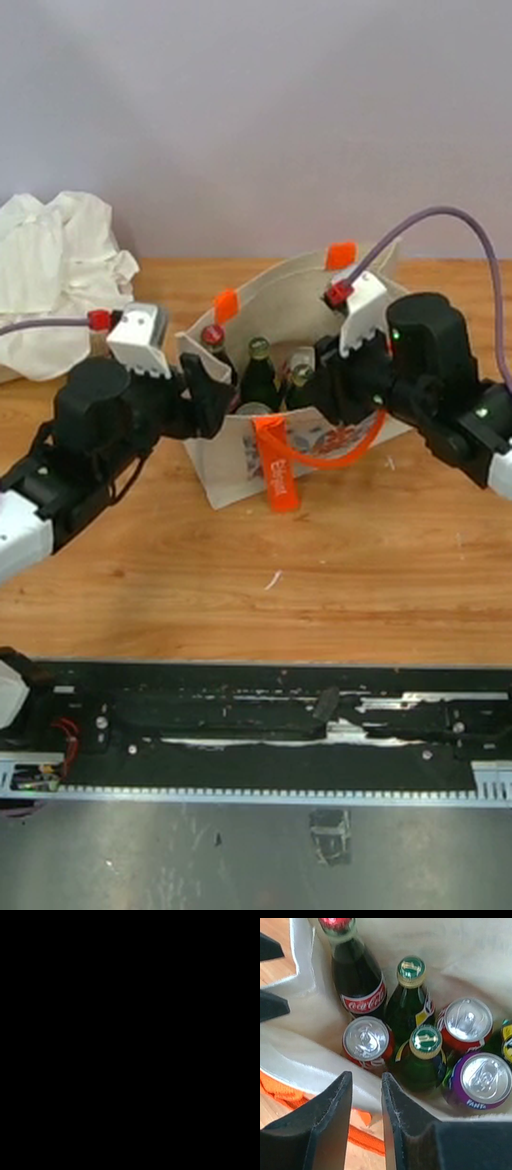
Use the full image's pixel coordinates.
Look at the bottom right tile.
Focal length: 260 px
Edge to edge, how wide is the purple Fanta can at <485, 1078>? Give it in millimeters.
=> 63 mm
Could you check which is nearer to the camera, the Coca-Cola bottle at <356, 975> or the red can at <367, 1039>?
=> the Coca-Cola bottle
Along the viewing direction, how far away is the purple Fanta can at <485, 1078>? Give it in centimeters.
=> 27.5 cm
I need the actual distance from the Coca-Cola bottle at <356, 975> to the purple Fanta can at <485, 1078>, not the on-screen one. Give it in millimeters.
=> 175 mm
